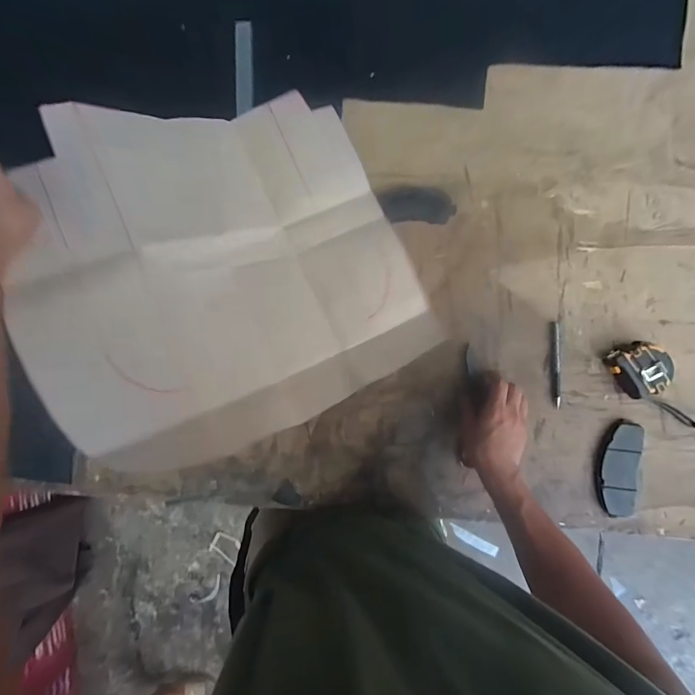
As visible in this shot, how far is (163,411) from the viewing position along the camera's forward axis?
0.460 metres

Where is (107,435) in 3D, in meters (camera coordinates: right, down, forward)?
(-0.259, 0.096, 0.388)

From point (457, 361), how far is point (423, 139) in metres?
0.371

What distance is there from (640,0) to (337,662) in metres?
0.998

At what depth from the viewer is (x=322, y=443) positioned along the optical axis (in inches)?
23.40

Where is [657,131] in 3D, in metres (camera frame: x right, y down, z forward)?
(0.488, -0.337, 0.576)

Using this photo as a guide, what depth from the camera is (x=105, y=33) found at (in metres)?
1.144

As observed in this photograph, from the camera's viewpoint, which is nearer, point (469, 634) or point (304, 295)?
point (469, 634)

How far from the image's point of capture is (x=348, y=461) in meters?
0.590

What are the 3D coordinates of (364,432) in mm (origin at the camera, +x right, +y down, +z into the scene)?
(29, 144, 591)

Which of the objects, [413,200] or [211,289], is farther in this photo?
[413,200]

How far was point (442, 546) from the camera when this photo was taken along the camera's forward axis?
0.406 m

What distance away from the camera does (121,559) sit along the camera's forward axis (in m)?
1.654

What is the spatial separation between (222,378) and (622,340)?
625 millimetres

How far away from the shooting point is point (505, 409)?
49.7 cm

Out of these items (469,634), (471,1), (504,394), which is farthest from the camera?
(471,1)

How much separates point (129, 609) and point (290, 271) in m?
2.041

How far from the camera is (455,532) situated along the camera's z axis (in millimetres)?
1401

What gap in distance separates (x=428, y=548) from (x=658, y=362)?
0.435 meters

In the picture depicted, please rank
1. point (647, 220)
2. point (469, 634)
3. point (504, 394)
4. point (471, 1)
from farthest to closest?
1. point (471, 1)
2. point (647, 220)
3. point (504, 394)
4. point (469, 634)

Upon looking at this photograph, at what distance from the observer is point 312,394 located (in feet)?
1.647

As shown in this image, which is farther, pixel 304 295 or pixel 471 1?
pixel 471 1

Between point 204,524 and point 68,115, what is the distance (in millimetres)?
1586
